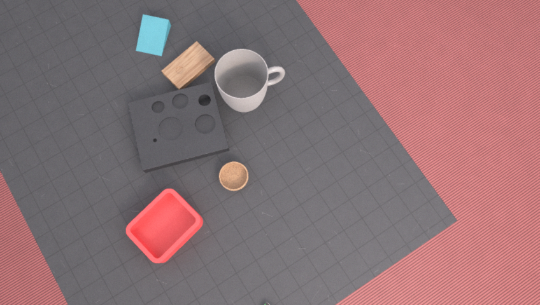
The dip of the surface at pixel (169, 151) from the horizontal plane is 0°.
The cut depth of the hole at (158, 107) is 0.008 metres.
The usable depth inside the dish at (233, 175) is 0.014 metres.
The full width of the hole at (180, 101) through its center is 0.031 metres.
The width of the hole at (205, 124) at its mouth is 0.039 metres.
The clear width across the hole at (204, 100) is 0.024 metres.
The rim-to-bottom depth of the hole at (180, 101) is 0.006 metres.
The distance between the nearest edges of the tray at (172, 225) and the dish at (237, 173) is 0.067 metres.
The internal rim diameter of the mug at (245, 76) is 0.092 metres.
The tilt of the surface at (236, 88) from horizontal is 0°.
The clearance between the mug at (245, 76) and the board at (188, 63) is 0.049 metres.
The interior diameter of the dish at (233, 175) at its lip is 0.049 metres.
